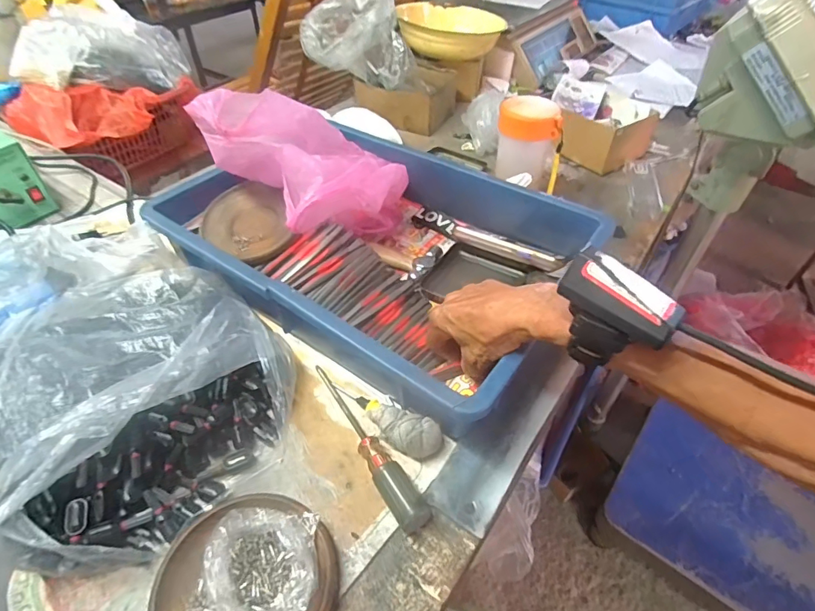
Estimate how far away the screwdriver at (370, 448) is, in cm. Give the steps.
Edges: (316, 364), (417, 531)
True span across the line of sight ≈ 16.2 cm
Span in the image = √((417 - 316)² + (531 - 364)²) = 195 px
Focal length ≈ 470 px
Depth = focal length × true span / span in the image = 470 × 16.2 / 195 = 39.0 cm
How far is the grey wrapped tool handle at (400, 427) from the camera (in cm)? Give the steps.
Edges: (365, 414), (443, 445)
True span across the line of sight ≈ 6.9 cm
Span in the image = √((443 - 365)² + (445 - 414)²) = 84 px
Depth = focal length × true span / span in the image = 470 × 6.9 / 84 = 38.6 cm
